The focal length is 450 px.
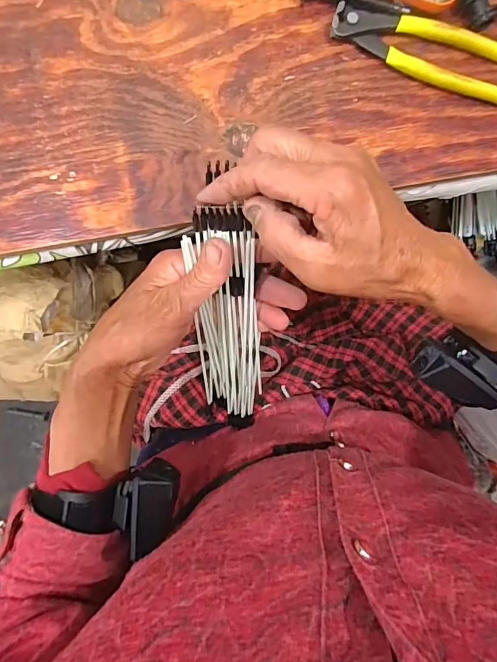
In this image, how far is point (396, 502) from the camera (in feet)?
0.859

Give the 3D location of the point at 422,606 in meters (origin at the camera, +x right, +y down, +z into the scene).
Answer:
(0.071, 0.111, 0.192)

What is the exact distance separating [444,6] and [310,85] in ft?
0.397

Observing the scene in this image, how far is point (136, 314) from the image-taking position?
29.8 centimetres

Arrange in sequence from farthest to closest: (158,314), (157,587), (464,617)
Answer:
(158,314) > (157,587) > (464,617)

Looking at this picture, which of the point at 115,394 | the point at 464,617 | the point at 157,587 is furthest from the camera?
the point at 115,394

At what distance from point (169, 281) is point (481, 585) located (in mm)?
234

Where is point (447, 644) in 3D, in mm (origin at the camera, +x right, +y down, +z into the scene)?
(75, 116, 179)

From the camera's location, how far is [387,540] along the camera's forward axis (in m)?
0.230

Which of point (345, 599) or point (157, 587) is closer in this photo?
point (345, 599)

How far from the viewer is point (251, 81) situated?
1.133 feet

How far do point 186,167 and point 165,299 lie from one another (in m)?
0.122

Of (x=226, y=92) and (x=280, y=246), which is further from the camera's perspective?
(x=226, y=92)

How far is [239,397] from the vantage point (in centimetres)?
46.3

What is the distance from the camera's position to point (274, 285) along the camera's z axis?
33.5cm

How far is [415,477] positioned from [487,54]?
334 mm

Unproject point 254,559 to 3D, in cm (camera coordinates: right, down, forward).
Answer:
(0.3, 11.0, 23.0)

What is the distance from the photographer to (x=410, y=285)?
256mm

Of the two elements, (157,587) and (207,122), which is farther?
(207,122)

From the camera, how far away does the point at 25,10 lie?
13.40 inches

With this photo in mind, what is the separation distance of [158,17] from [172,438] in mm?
417

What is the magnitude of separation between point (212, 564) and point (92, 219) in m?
0.258

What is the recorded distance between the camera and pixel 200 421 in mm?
506
